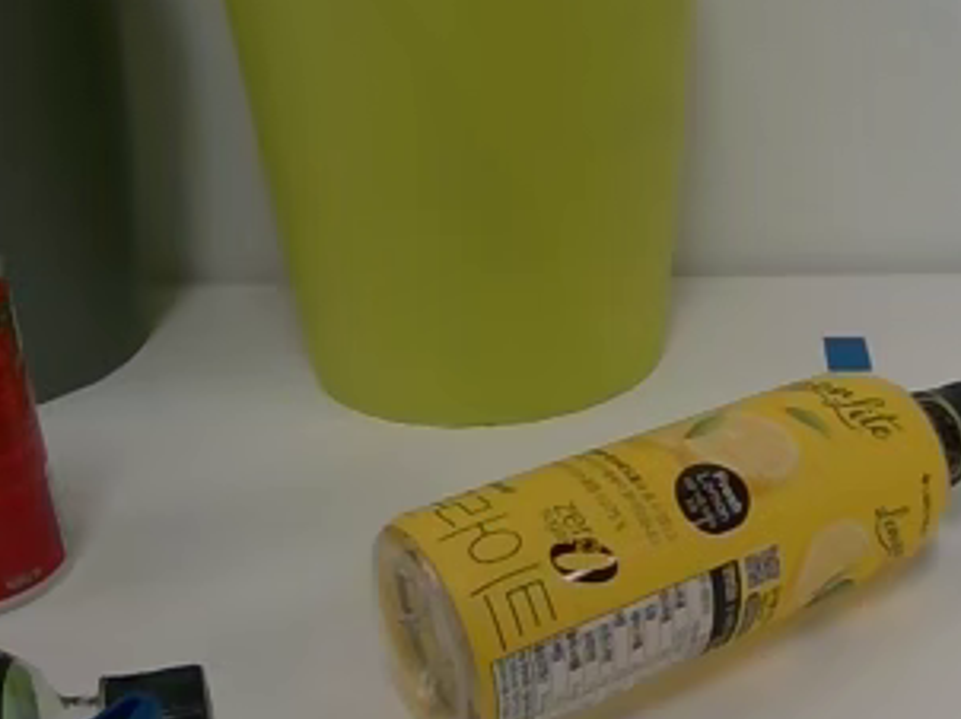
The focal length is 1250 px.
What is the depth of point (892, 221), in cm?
64.2
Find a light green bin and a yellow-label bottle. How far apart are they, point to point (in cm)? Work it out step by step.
Light green bin: pixel (472, 93), depth ≈ 43.1 cm
Yellow-label bottle: pixel (498, 618), depth ≈ 29.2 cm
Offset in the image plane ≈ 15.4 cm
Depth offset = 43.1 - 29.2 = 13.9 cm
Straight-line distance = sqrt(offset in the image plane^2 + depth offset^2) = sqrt(15.4^2 + 13.9^2) = 20.7 cm
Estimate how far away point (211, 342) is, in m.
0.583
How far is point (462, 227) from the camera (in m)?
0.456
